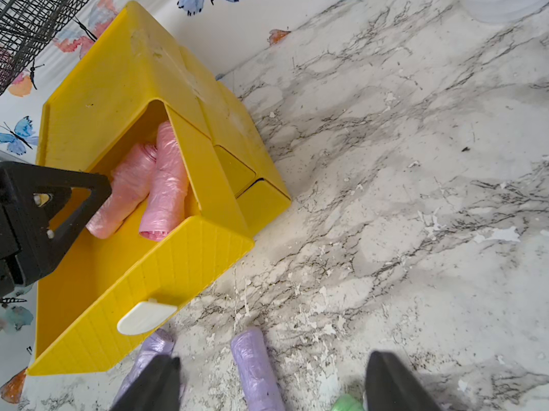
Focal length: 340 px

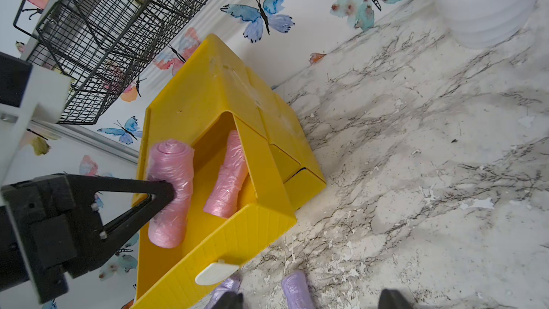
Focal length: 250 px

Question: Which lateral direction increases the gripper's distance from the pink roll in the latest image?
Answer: Right

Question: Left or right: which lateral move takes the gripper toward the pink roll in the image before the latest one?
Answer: Left

